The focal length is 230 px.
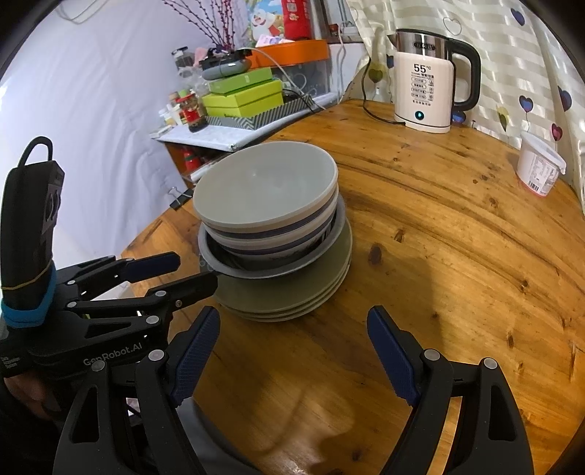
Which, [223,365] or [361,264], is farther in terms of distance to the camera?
[361,264]

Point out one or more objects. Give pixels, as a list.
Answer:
- white tub (539, 169)

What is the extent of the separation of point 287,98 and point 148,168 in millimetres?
791

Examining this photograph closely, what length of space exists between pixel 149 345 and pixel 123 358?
0.016m

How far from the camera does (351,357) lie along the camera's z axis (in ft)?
0.520

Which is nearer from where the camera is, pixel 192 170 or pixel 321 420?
pixel 321 420

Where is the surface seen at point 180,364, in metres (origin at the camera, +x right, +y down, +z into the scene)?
(-0.040, 0.042, 0.065)

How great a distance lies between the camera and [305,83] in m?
0.589

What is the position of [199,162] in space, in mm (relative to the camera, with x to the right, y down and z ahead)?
(-449, -414, 965)

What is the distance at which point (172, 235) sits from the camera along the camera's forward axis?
300 millimetres

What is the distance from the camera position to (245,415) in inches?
5.51

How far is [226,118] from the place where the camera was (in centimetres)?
55.1

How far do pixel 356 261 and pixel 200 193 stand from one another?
0.507ft

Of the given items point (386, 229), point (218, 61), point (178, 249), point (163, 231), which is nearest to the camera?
point (386, 229)

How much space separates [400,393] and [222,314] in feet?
0.580

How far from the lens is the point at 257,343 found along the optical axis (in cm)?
18.1

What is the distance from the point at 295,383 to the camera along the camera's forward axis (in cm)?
15.3

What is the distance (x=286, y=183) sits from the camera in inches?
7.09
